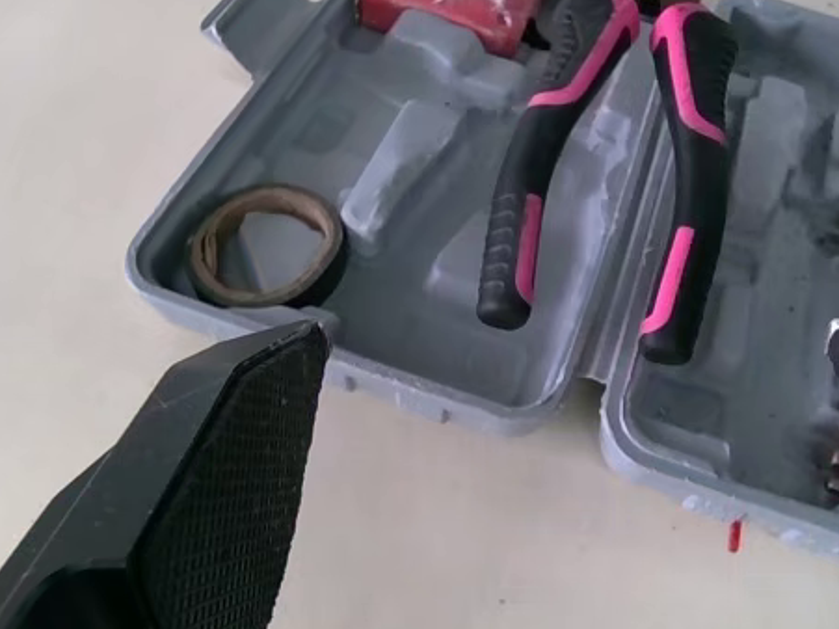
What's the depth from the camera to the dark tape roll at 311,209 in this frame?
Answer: 21.2 cm.
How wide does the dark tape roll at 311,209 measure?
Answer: 4.2 cm.
